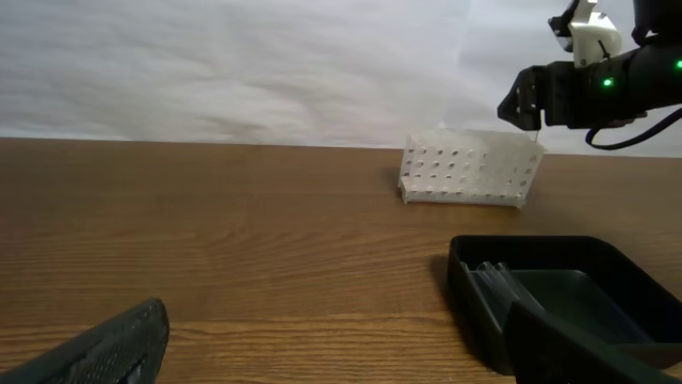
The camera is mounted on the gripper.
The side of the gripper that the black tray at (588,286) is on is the right.
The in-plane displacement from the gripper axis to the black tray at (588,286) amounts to 10.5 inches to the right and 7.0 inches down.
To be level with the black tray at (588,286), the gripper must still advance 8.7 inches.
